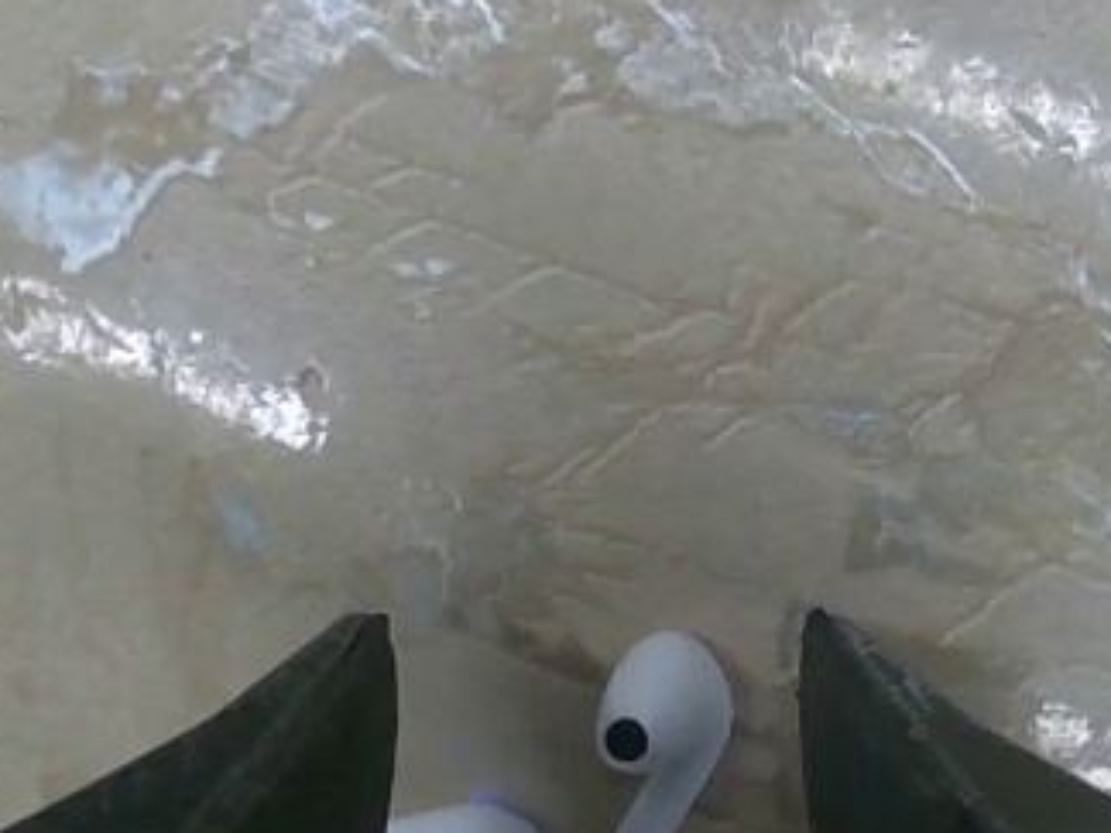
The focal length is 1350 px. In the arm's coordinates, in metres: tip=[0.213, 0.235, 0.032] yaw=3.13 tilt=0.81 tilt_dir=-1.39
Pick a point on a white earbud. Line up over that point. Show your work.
White earbud: at (666, 701)
Going straight down, the gripper lands at: (629, 612)
Offset right in the image ≈ 0.005 m
Offset up in the image ≈ -0.011 m
Image right, in the arm's axes = (cos(yaw), sin(yaw)) = (cos(3.13), sin(3.13)) = (-1.000, 0.012)
Image up, in the arm's axes = (-sin(yaw), cos(yaw)) = (-0.012, -1.000)
Move = offset right × image right + offset up × image up = 0.005 × (-1.000, 0.012) + (-0.011) × (-0.012, -1.000) = (-0.005, 0.011) m
Goal = tip + move = (0.213, 0.235) + (-0.005, 0.011) = (0.208, 0.246) m
Length of the move = √((-0.005)² + 0.011²) = 0.012 m
Lined up before moving (within 0.02 m)? 0.012 < 0.02, so yes
